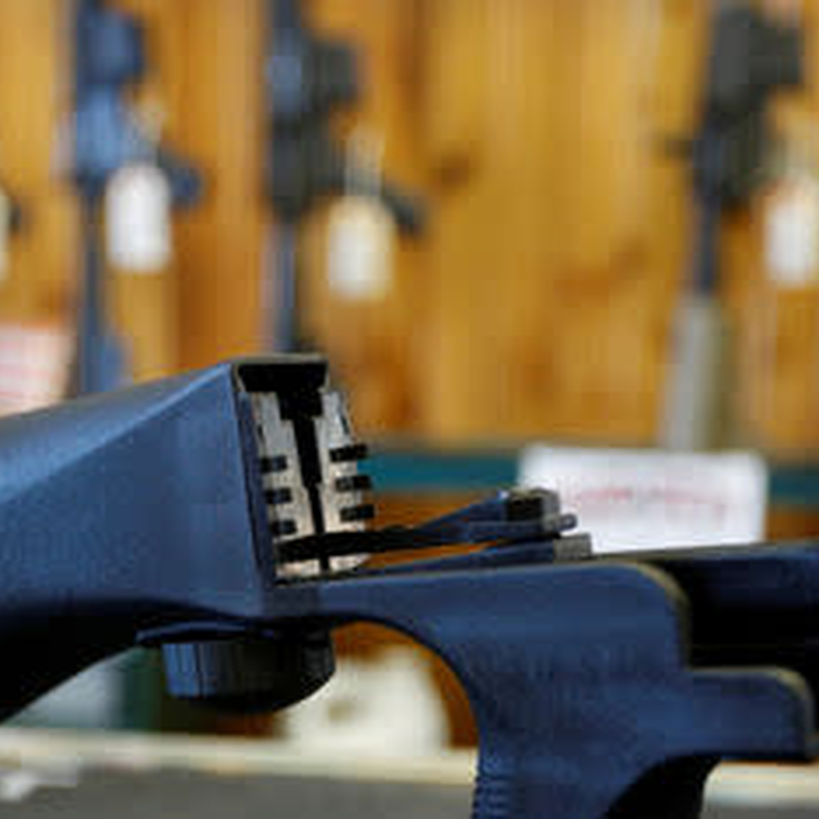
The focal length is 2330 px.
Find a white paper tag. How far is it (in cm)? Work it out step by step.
Position in the image: (652, 495)
Edge pixels: (519, 474), (764, 509)
Apparent size = √((764 − 519)² + (509 − 474)²) = 247 px
Real size ≈ 11.6 cm
Depth = focal length × real size / apparent size = 2330 × 11.6 / 247 = 109.4 cm
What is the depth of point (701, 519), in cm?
109.0
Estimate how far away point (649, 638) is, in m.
0.53
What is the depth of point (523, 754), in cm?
56.1
